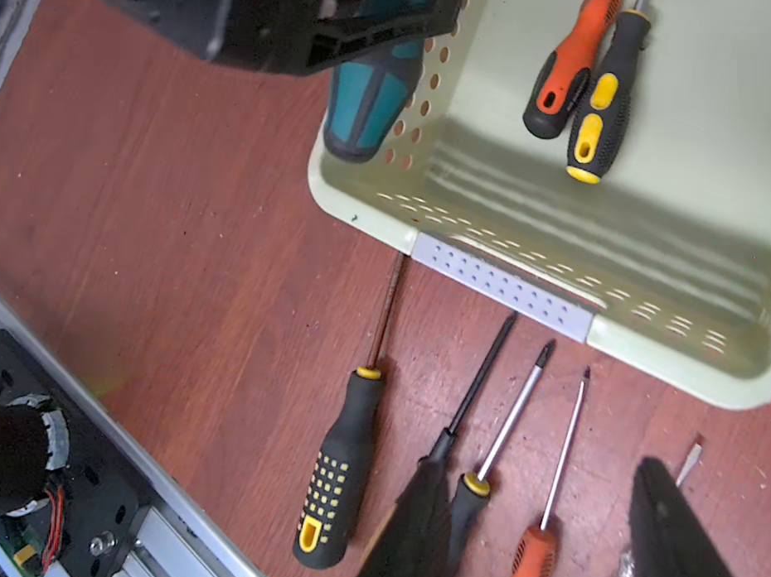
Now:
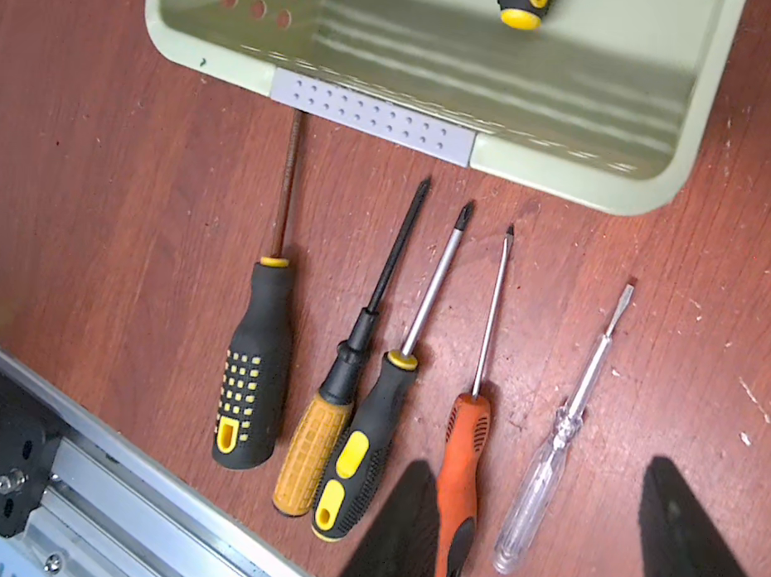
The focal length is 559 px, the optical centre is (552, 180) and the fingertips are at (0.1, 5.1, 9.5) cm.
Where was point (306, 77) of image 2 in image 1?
[443, 242]
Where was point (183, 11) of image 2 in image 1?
[337, 167]
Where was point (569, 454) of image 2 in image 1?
out of view
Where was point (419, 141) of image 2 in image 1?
[541, 314]
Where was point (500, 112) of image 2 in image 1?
[594, 264]
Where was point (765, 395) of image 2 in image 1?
out of view
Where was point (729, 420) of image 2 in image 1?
out of view
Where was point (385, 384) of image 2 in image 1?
[459, 506]
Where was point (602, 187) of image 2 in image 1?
[706, 381]
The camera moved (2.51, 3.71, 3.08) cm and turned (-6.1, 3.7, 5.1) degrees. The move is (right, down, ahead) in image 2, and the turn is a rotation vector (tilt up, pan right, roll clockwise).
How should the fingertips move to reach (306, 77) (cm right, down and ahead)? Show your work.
Match in image 1: (443, 242)
Lens distortion: small, but non-square pixels can throw off triangulation
Depth ≈ 18.9 cm
Right of the camera ≈ -8.3 cm
Down from the camera ≈ -3.2 cm
From the fingertips = (right, down, depth) - fingertips = (-8.3, -3.2, 18.9) - (0.1, 5.1, 9.5) = (-8.4, -8.3, 9.4) cm
Between the fingers? no
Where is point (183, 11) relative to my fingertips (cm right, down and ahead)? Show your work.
Match in image 1: (337, 167)
Lens distortion: small, but non-square pixels can throw off triangulation
Depth ≈ 21.9 cm
Right of the camera ≈ -14.5 cm
Down from the camera ≈ -6.2 cm
From the fingertips = (right, down, depth) - fingertips = (-14.5, -6.2, 21.9) - (0.1, 5.1, 9.5) = (-14.6, -11.3, 12.4) cm
Between the fingers? no
